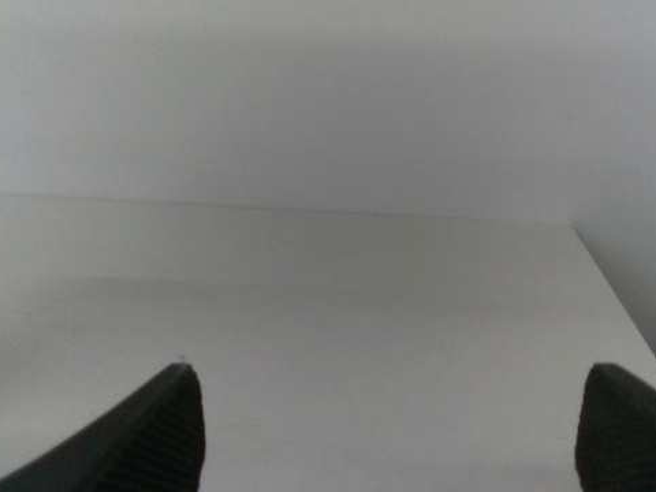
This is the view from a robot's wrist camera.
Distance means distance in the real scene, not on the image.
Between the spot at (71,369) and the spot at (555,431), the distance is 0.308 m.
Between the spot at (295,140) and the spot at (499,327), the one that comes first in depth is the spot at (499,327).
Ranking the spot at (371,427) and the spot at (496,320) by depth, the farther comes out as the spot at (496,320).
The spot at (71,369) sits 0.412 m from the camera.
The 3D distance between the spot at (371,427) and the spot at (496,320) comes to 0.160 m.
